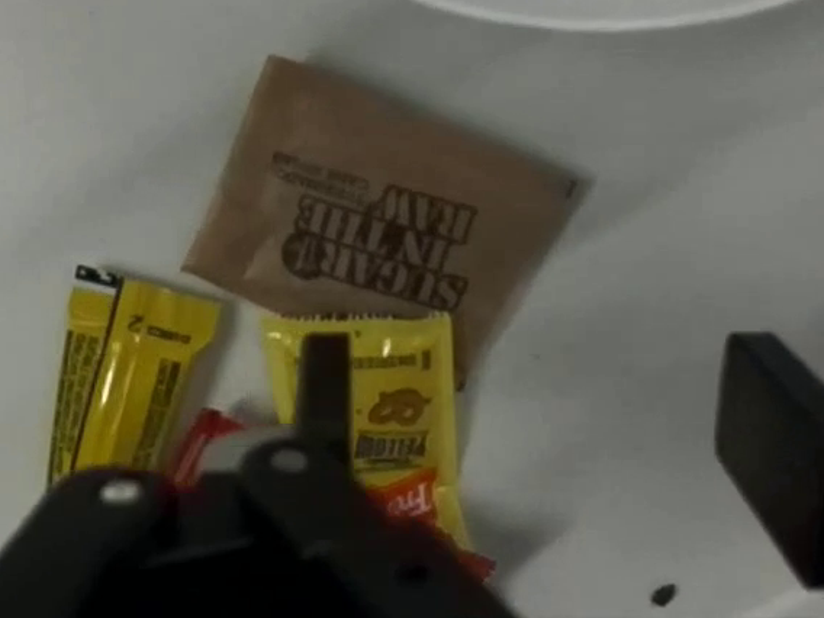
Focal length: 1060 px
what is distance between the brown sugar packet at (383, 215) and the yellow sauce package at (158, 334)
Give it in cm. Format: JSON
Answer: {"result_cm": 5.2}
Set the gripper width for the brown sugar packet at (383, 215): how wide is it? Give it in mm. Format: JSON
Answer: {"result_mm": 43}
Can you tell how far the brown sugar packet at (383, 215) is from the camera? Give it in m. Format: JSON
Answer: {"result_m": 0.207}
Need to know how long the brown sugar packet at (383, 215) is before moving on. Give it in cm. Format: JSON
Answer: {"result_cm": 6.4}
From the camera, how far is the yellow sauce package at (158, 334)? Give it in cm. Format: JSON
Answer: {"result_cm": 21.5}
